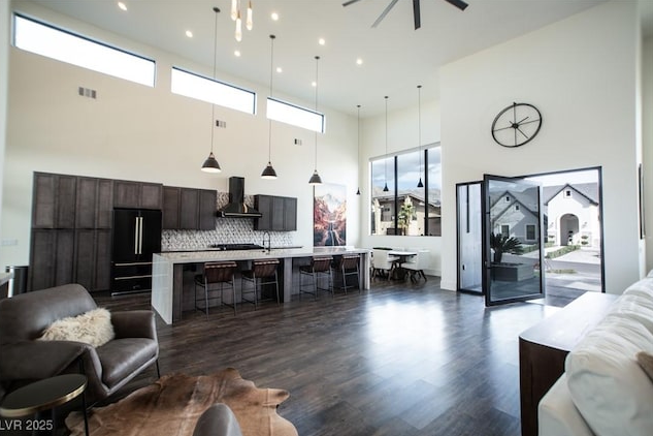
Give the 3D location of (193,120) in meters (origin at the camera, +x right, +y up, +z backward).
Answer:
(-3.26, 2.39, -7.18)

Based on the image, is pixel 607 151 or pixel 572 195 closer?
pixel 607 151

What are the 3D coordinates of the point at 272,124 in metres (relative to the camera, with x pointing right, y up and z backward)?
(-1.57, 2.74, -8.61)

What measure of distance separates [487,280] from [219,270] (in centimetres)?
450

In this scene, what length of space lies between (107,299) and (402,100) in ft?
29.2

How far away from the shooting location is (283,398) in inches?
92.5

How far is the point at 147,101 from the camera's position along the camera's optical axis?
6544mm

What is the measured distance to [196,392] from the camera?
2.44 m

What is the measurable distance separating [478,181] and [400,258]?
2.88 meters

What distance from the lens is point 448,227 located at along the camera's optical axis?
21.9 ft

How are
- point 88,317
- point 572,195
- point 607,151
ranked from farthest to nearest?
1. point 572,195
2. point 607,151
3. point 88,317

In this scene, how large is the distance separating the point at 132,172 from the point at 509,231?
7860 mm

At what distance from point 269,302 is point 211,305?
0.99 metres

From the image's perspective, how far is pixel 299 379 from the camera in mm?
2670

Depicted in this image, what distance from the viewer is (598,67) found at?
4.85 metres

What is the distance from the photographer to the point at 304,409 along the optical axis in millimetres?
2229

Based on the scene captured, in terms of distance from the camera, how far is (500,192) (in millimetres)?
5576

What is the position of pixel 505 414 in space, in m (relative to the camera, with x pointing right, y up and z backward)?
(1.34, -1.46, -2.20)

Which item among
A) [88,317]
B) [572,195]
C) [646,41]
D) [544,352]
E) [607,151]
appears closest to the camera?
[544,352]

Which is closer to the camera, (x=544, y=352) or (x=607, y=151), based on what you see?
(x=544, y=352)

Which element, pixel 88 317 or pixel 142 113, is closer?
pixel 88 317

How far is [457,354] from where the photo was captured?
10.6ft

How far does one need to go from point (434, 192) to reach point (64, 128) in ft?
29.6
